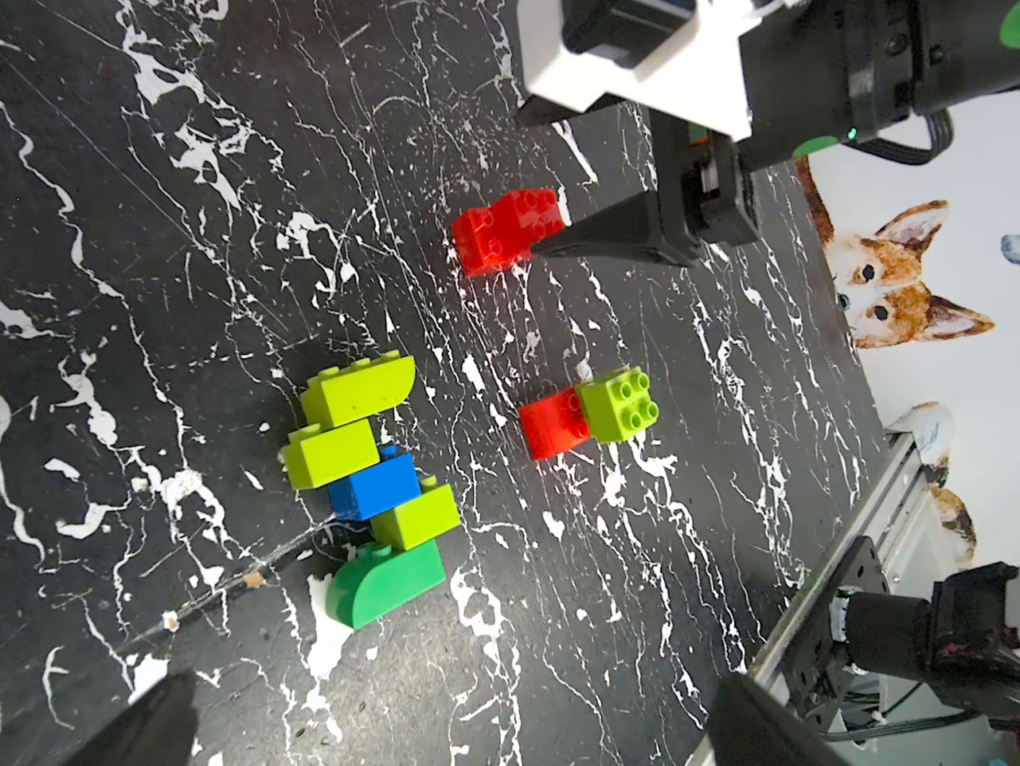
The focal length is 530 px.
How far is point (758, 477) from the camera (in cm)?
45.2
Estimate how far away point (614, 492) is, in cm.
35.3
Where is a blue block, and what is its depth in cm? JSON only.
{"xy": [381, 487], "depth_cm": 23.1}
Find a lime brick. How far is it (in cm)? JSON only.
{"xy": [360, 390], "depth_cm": 23.1}
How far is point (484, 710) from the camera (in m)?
0.278
